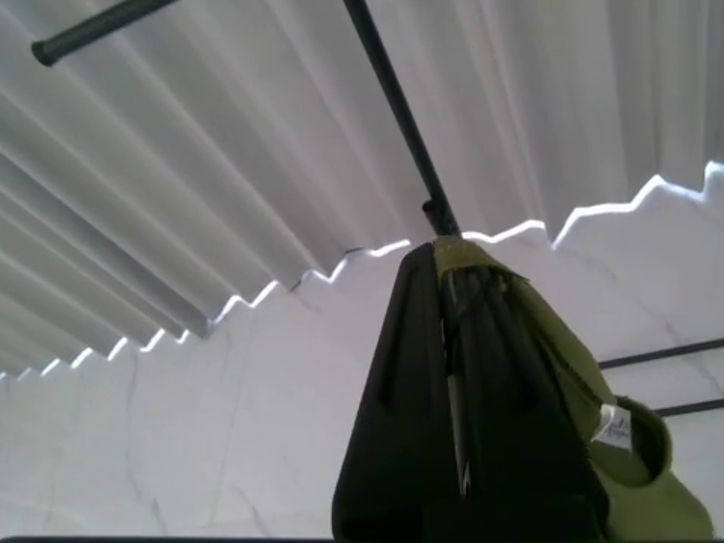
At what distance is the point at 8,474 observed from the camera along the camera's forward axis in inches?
77.63

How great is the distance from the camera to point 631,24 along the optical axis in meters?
1.09

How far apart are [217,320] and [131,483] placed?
24.79 inches

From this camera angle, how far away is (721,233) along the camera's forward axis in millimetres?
1268

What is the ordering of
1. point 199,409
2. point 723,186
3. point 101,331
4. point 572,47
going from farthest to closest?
point 101,331, point 199,409, point 723,186, point 572,47

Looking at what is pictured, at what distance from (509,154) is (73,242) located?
1383 millimetres

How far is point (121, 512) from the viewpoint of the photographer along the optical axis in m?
1.60

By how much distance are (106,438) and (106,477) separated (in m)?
0.17

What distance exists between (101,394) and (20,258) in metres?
0.63

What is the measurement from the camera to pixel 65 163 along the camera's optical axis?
4.615ft

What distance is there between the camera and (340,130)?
133.0 centimetres

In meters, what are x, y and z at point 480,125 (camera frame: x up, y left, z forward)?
(0.398, -0.327, 1.316)

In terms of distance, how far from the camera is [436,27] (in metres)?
1.12

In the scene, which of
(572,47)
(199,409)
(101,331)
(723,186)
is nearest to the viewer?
(572,47)

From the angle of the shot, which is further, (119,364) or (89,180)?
(119,364)

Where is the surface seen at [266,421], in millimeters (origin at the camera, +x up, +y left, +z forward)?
(-478, 299, 1572)

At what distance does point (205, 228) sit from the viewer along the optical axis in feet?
5.28

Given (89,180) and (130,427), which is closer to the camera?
(89,180)

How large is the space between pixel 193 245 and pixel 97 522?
37.18 inches

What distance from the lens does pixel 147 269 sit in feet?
5.72

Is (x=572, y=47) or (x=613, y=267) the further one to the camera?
(x=613, y=267)

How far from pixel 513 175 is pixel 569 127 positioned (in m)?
0.21

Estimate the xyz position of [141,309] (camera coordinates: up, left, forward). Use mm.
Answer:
(-147, 830, 1906)
